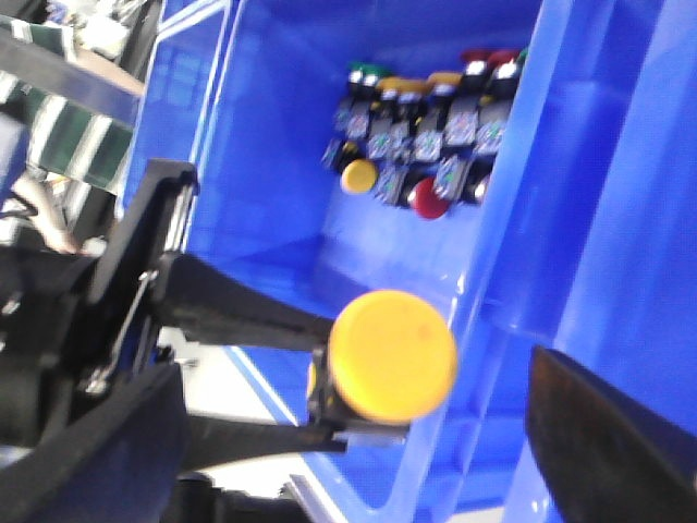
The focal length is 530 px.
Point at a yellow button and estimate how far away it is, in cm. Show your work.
Pixel: (393, 353)
Edges: (392, 290), (392, 423)
Apparent span = 423 - 290 = 133 px
Physical span ≈ 3.7 cm
Distance = focal length * physical span / apparent span = 530 * 3.7 / 133 = 14.7 cm
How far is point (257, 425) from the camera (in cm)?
18.2
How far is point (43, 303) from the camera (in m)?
0.166
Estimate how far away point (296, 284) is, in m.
0.603
